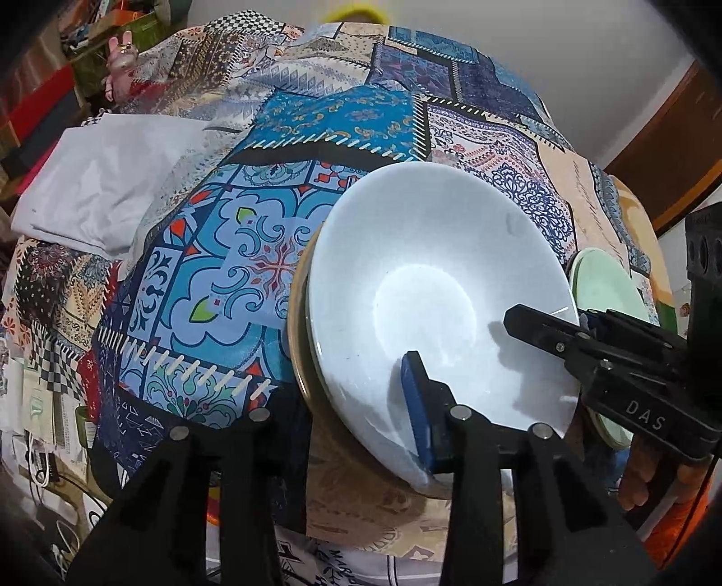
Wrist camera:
(1) How far off is the spot at pixel <335, 83> from whoever took this picture?
Solution: 15.4 inches
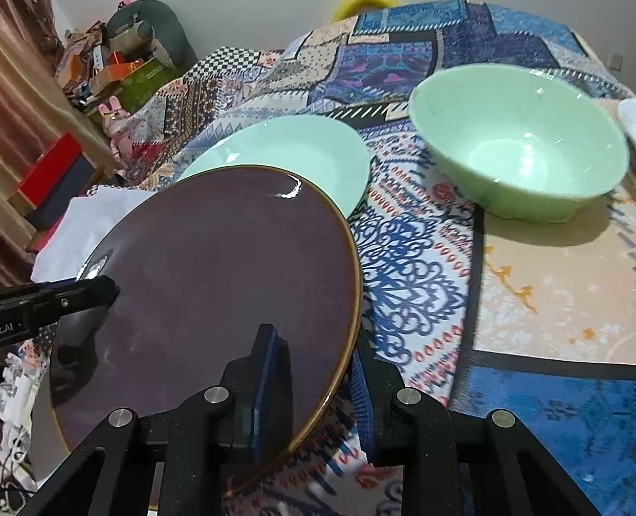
(2) How far off is the spot at pixel <53, 250> from whoever took this picture?
Solution: 22.3 inches
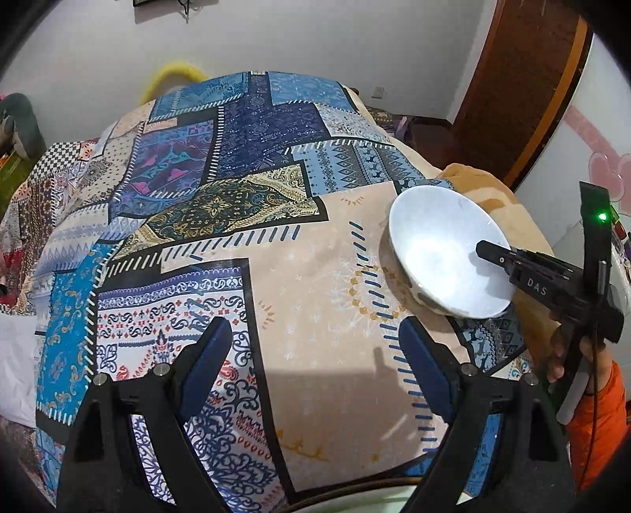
(3) How far off is the spot at pixel <501, 217> from whoever took this picture?
Solution: 9.5 inches
